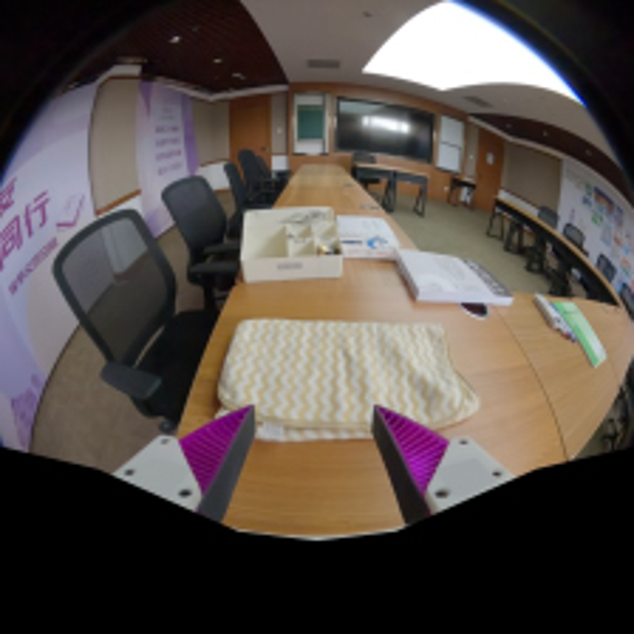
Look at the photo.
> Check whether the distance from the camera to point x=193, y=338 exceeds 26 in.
yes
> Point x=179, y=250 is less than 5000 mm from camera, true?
yes
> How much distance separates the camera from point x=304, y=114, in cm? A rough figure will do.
~375 cm
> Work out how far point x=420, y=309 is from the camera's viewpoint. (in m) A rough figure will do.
~0.46 m
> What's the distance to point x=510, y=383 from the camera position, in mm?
~308 mm
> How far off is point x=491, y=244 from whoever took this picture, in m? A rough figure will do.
~2.99 m
